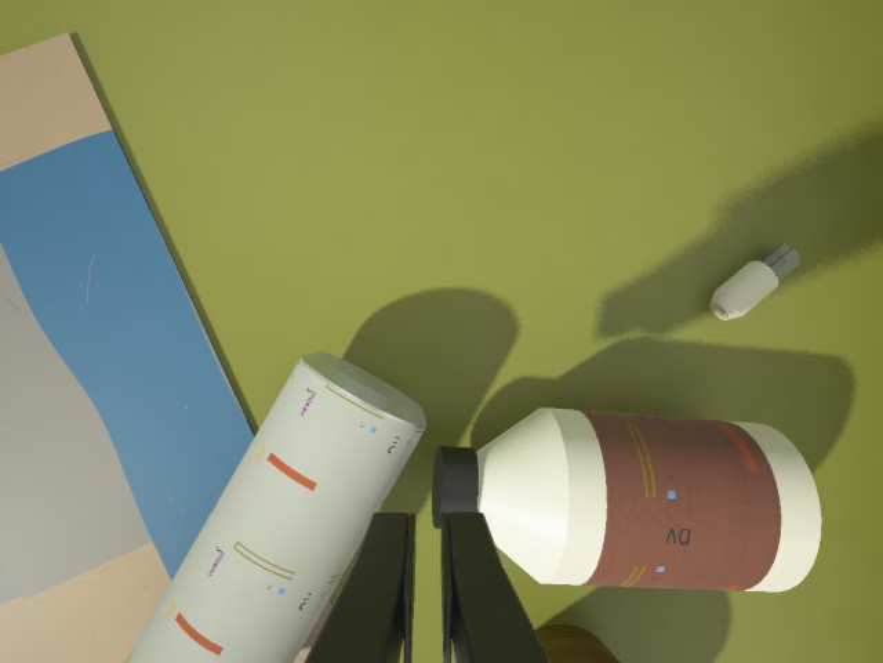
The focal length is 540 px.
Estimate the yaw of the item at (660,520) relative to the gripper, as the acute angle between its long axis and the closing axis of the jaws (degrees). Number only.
5

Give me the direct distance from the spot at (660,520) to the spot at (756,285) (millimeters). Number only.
118

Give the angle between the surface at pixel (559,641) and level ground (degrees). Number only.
85

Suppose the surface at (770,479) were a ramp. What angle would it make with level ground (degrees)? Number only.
32

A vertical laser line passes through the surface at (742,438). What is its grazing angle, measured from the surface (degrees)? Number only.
27

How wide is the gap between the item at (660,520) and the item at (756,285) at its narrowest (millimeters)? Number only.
45

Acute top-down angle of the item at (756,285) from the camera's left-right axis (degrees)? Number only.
38

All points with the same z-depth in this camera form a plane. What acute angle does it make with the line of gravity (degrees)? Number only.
84

